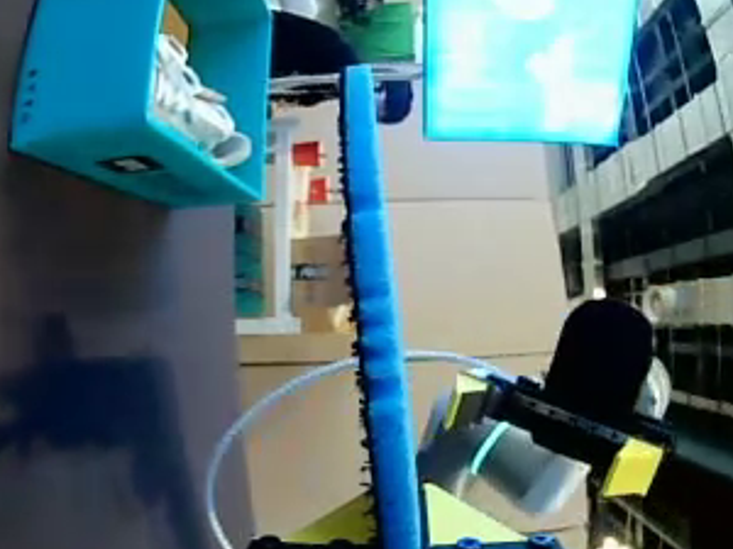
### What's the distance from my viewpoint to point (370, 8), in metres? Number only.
7.541

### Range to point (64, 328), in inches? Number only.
17.2

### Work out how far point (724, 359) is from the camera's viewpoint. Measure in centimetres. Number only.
523.3

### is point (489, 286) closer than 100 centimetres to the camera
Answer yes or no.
no

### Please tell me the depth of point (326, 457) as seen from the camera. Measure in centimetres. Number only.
214.9

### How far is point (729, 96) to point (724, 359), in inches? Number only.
126.7

